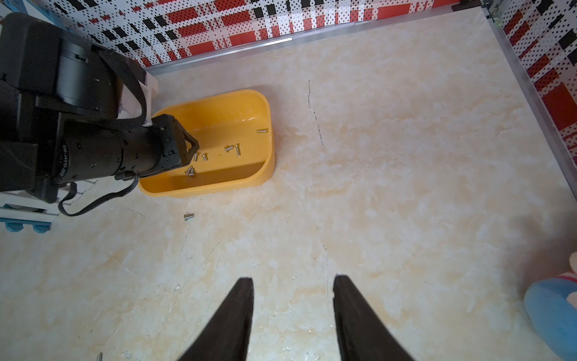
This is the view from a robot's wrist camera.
### If I drew a straight line from the spot at pixel (528, 285) to the spot at pixel (474, 152), how long would it be?
Options: 37 cm | 18 cm
18 cm

### Seen from the camera, which is farther off, the spot at pixel (153, 201) or the spot at pixel (261, 229)?
Options: the spot at pixel (261, 229) | the spot at pixel (153, 201)
the spot at pixel (153, 201)

### Estimate the camera's range to the spot at pixel (438, 22).
Options: 21 cm | 42 cm
42 cm

